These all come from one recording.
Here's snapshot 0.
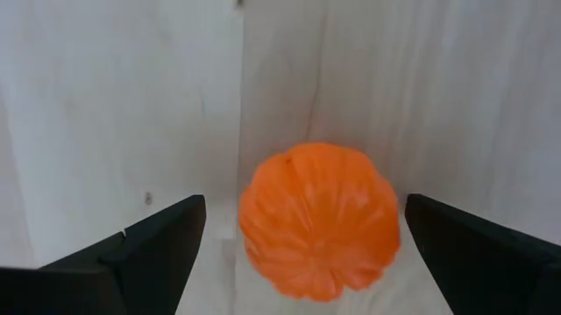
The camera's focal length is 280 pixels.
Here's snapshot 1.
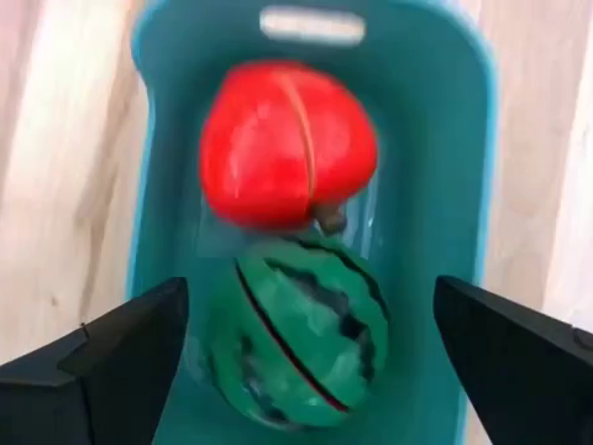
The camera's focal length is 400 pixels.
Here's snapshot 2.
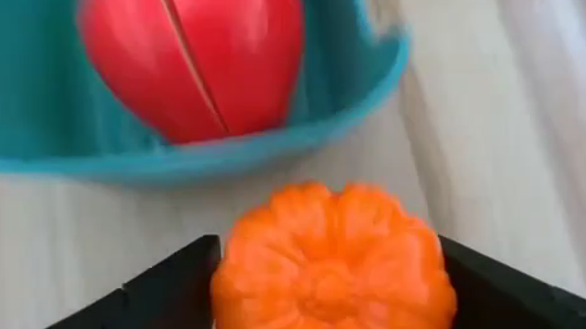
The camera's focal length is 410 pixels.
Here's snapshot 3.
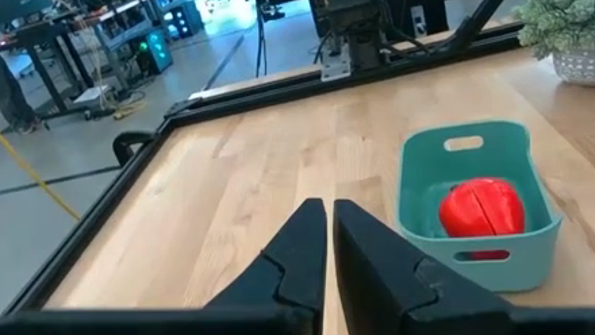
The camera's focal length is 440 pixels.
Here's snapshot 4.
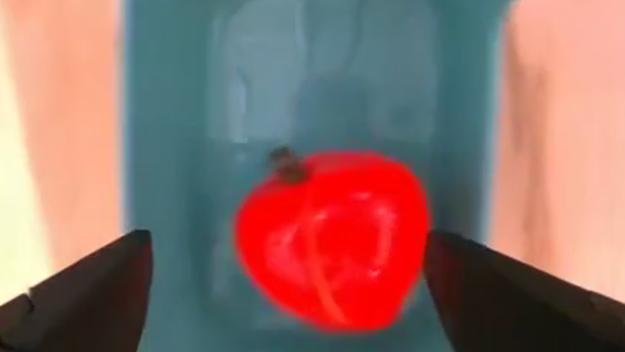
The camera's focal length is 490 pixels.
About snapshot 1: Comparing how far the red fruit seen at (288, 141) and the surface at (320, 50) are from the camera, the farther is the surface at (320, 50).
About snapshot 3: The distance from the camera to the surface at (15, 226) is 2.60 m.
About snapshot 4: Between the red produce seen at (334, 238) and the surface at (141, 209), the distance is 0.05 m.
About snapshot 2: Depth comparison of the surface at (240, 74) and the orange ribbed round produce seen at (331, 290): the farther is the surface at (240, 74).
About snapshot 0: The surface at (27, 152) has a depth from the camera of 0.11 m.
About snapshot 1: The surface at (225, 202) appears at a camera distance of 0.12 m.
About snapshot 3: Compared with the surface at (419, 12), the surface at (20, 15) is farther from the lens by 2.60 m.
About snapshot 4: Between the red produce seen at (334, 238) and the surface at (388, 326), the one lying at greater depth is the surface at (388, 326).
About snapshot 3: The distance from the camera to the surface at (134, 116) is 3.78 m.
